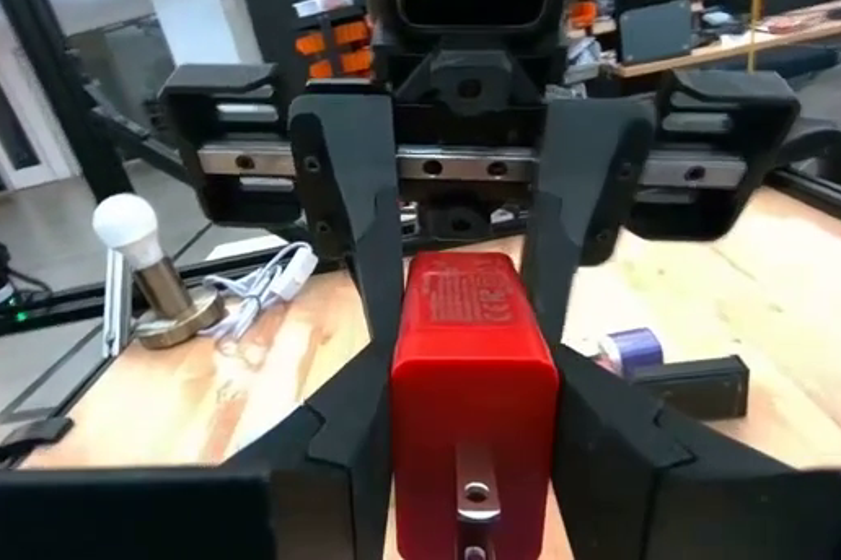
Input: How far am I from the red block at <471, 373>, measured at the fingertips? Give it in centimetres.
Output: about 2.6 centimetres
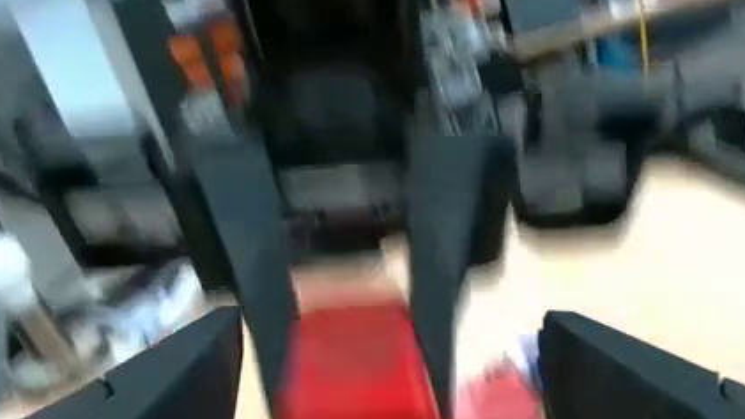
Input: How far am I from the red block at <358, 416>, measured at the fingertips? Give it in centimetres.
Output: about 2.2 centimetres
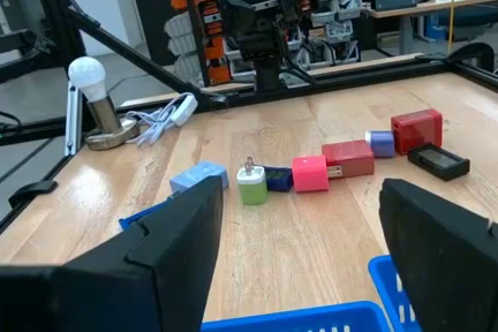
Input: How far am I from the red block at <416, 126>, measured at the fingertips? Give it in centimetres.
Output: about 38.7 centimetres
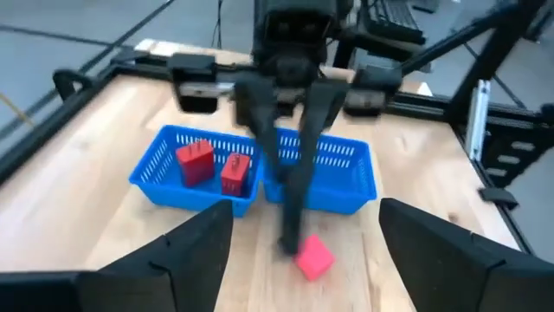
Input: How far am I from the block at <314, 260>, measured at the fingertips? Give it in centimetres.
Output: about 22.9 centimetres
